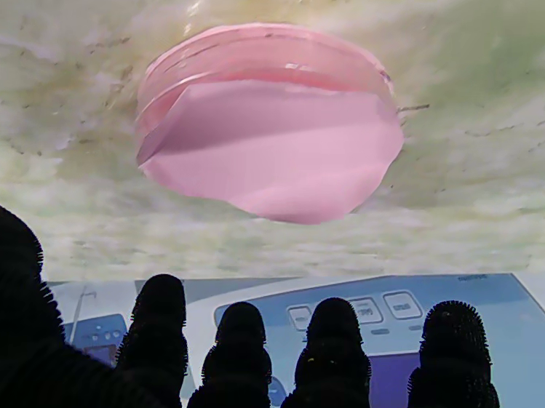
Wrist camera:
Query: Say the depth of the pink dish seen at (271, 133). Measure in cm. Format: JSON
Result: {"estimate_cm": 12.1}
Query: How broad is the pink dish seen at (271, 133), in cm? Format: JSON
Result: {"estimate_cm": 8.7}
